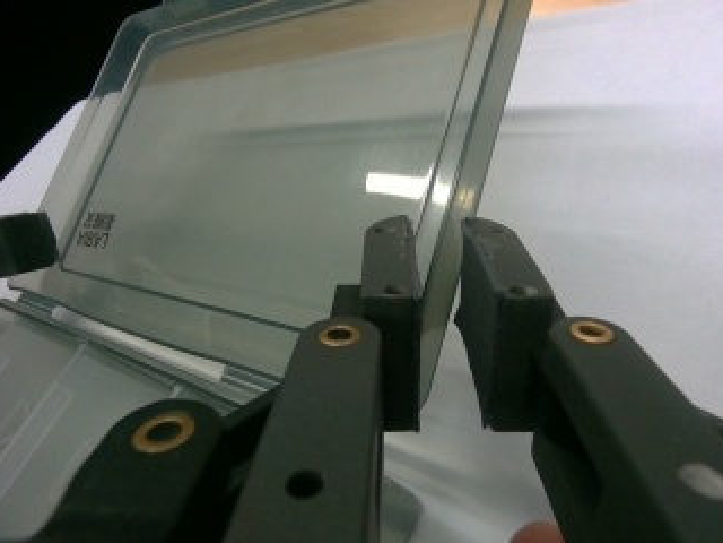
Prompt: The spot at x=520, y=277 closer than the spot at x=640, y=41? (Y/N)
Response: Y

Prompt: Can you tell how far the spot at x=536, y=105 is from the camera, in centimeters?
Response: 17.2 centimeters

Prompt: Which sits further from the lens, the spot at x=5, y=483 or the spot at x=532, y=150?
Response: The spot at x=532, y=150

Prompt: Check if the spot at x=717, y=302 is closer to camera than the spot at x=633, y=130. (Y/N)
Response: Y

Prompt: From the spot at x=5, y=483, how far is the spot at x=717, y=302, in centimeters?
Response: 18.2 centimeters

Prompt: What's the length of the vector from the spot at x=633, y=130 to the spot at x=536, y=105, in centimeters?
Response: 3.8 centimeters

